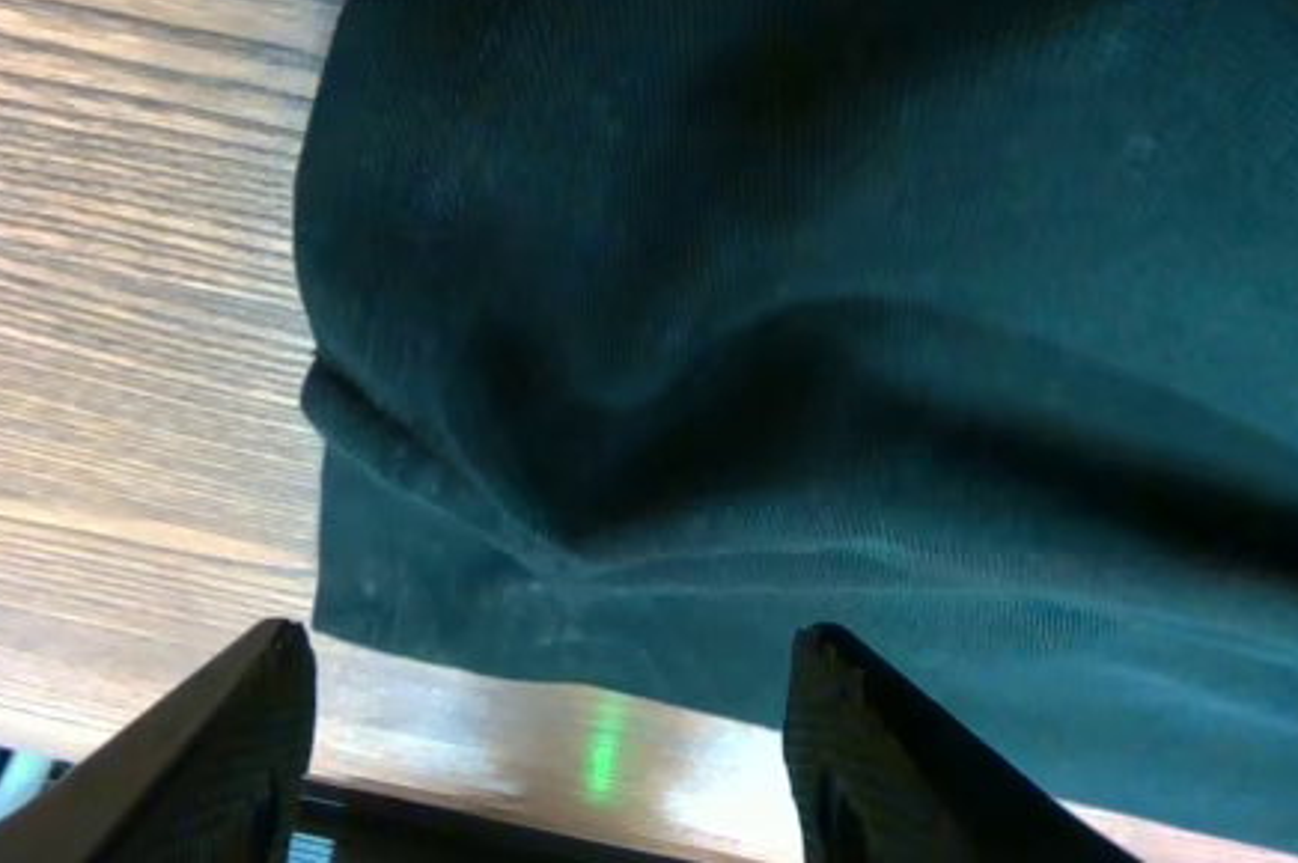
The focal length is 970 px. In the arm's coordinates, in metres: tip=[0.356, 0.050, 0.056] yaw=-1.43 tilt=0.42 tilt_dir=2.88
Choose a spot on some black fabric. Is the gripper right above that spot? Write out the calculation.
Black fabric: pixel (897, 239)
Spot straight below the gripper: (605, 343)
Error right in the image: about 0.032 m
Error up in the image: about 0.020 m
Image right, in the arm's axes = (cos(yaw), sin(yaw)) = (cos(-1.43), sin(-1.43)) = (0.140, -0.990)
Image up, in the arm's axes = (-sin(yaw), cos(yaw)) = (0.990, 0.140)
Move = error right * image right + error up * image up = 0.032 * (0.140, -0.990) + 0.020 * (0.990, 0.140) = (0.024, -0.029) m
Goal = tip + move = (0.356, 0.050) + (0.024, -0.029) = (0.380, 0.021) m
Distance to move = sqrt(0.024^2 + (-0.029)^2) = 0.038 m
Lined up (within 0.02 m)? 0.038 >= 0.02, so no
